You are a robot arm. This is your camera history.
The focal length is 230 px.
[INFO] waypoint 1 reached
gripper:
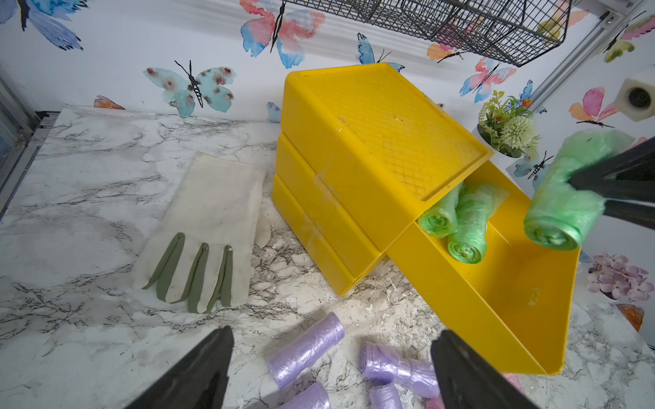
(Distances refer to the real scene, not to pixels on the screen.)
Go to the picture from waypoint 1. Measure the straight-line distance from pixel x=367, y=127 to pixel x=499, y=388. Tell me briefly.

21.7cm or so.

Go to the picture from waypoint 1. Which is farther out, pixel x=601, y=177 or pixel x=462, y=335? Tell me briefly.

The more distant is pixel x=462, y=335.

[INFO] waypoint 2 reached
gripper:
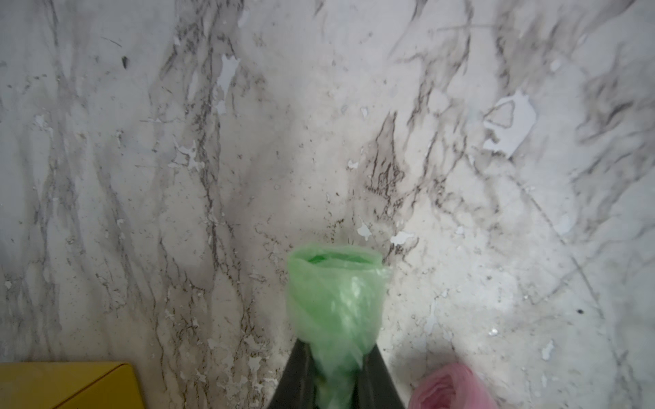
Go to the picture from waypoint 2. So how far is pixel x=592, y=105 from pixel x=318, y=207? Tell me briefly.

roughly 12.8cm

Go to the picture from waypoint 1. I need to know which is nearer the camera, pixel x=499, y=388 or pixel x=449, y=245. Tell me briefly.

Pixel x=499, y=388, it seems.

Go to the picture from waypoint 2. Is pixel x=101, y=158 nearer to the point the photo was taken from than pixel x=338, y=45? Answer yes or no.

No

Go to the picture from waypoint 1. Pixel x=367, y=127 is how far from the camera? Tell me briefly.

Looks like 23.9cm.

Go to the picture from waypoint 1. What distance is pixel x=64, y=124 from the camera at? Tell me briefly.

Looks like 39.5cm.

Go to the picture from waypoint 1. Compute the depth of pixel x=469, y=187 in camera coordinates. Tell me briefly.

About 28.4cm from the camera.

